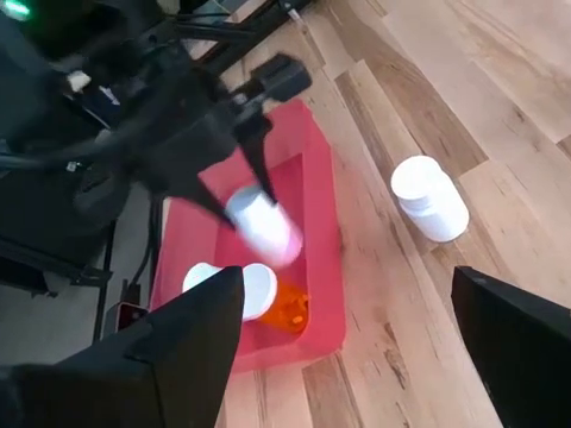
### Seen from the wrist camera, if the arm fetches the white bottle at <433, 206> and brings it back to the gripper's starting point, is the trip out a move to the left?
No.

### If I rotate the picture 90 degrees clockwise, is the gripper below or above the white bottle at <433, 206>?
Above.

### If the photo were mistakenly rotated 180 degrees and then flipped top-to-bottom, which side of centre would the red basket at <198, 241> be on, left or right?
Right.

